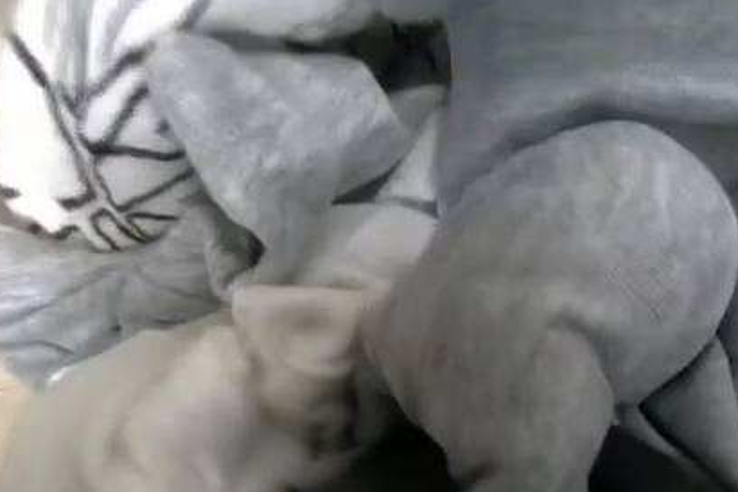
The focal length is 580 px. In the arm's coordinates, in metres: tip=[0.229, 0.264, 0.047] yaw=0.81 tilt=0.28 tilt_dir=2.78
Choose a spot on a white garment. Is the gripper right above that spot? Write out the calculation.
White garment: pixel (214, 408)
Spot straight below the gripper: (504, 425)
Error right in the picture ≈ -0.047 m
Error up in the picture ≈ 0.006 m
Picture right, in the arm's axes = (cos(yaw), sin(yaw)) = (cos(0.81), sin(0.81)) = (0.689, 0.724)
Picture up, in the arm's axes = (-sin(yaw), cos(yaw)) = (-0.724, 0.689)
Move = error right * picture right + error up * picture up = -0.047 * (0.689, 0.724) + 0.006 * (-0.724, 0.689) = (-0.037, -0.030) m
New position = tip + move = (0.229, 0.264) + (-0.037, -0.030) = (0.192, 0.234) m
Length of the move = sqrt((-0.037)^2 + (-0.030)^2) = 0.048 m
Lined up (within 0.02 m)? 0.048 >= 0.02, so no
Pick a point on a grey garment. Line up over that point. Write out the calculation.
Grey garment: pixel (593, 281)
Spot straight below the gripper: (504, 425)
Error right in the picture ≈ 0.013 m
Error up in the picture ≈ 0.027 m
Picture right, in the arm's axes = (cos(yaw), sin(yaw)) = (cos(0.81), sin(0.81)) = (0.689, 0.724)
Picture up, in the arm's axes = (-sin(yaw), cos(yaw)) = (-0.724, 0.689)
Move = error right * picture right + error up * picture up = 0.013 * (0.689, 0.724) + 0.027 * (-0.724, 0.689) = (-0.011, 0.028) m
New position = tip + move = (0.229, 0.264) + (-0.011, 0.028) = (0.218, 0.292) m
Length of the move = sqrt((-0.011)^2 + 0.028^2) = 0.030 m
Already lined up (within 0.02 m)? 0.030 >= 0.02, so no
